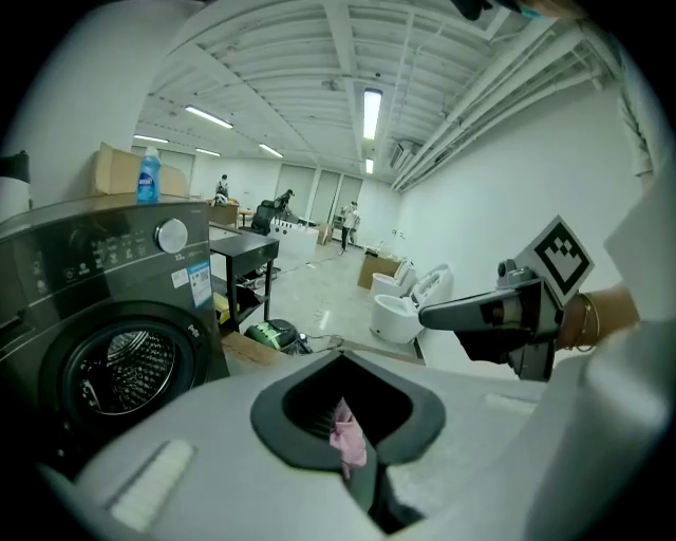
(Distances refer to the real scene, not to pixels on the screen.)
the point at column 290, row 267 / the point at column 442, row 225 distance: 2.43m
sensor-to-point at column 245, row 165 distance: 4.14m
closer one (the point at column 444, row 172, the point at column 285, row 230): the point at column 444, row 172
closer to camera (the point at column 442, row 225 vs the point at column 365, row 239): the point at column 442, row 225
